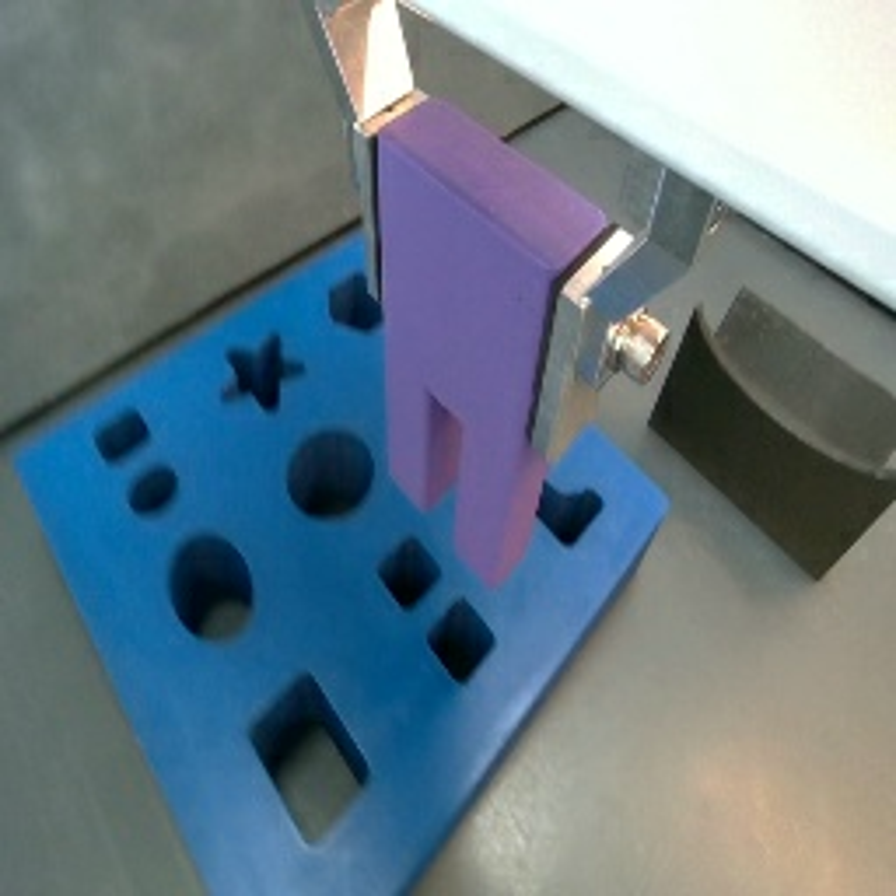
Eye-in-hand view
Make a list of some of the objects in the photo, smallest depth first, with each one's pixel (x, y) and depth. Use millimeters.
- blue board with holes: [309, 677], 223 mm
- black curved block: [789, 432], 294 mm

